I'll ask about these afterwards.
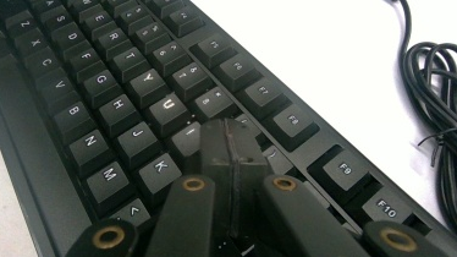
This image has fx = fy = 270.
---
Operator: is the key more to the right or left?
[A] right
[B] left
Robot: [B] left
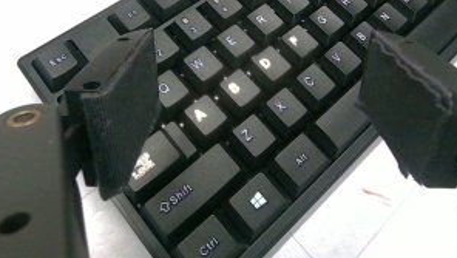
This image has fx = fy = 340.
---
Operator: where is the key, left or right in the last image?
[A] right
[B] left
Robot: [A] right
